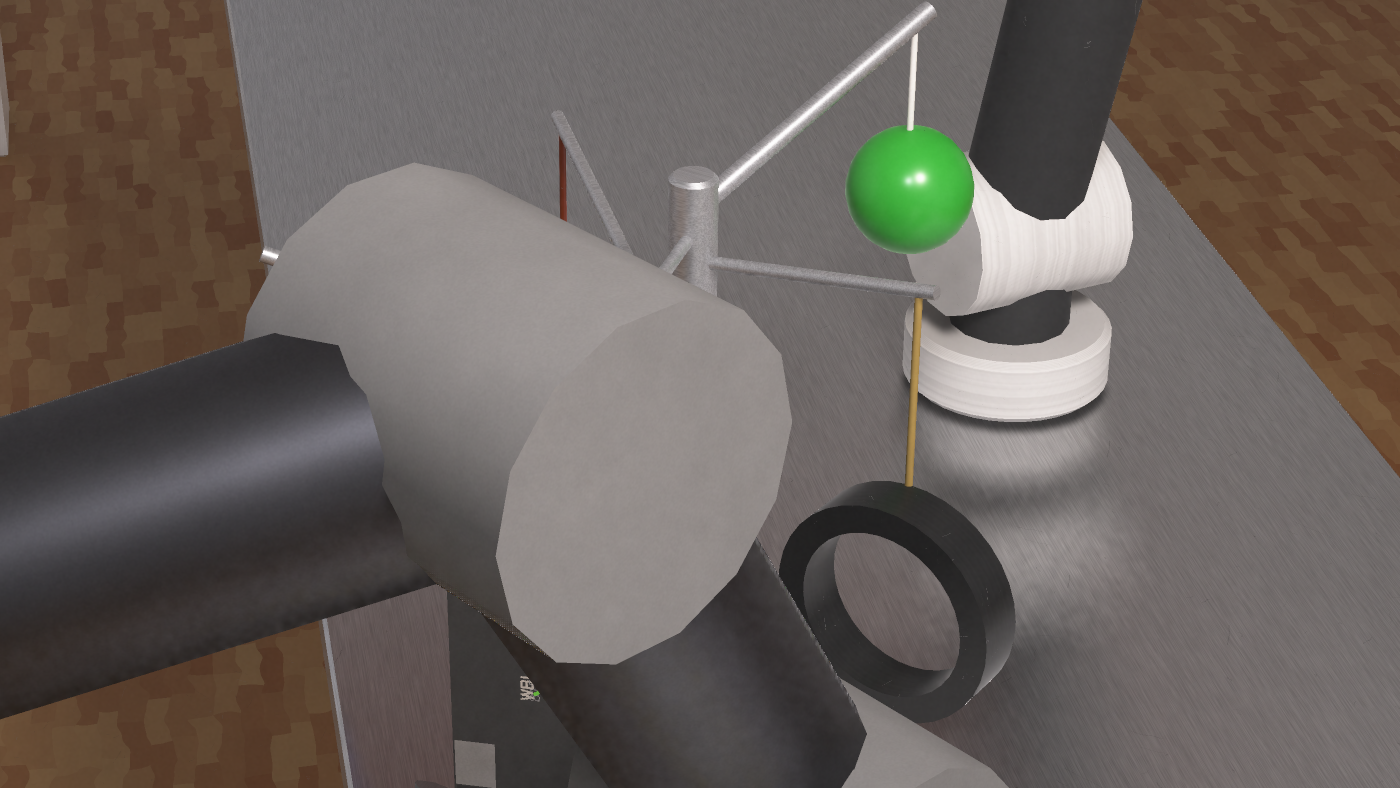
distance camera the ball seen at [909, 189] around 1.23 m
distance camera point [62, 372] around 2.92 m
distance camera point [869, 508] around 1.16 m
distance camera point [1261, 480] around 1.43 m
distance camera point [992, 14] around 1.97 m
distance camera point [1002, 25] around 1.39 m
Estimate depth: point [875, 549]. around 1.37 m
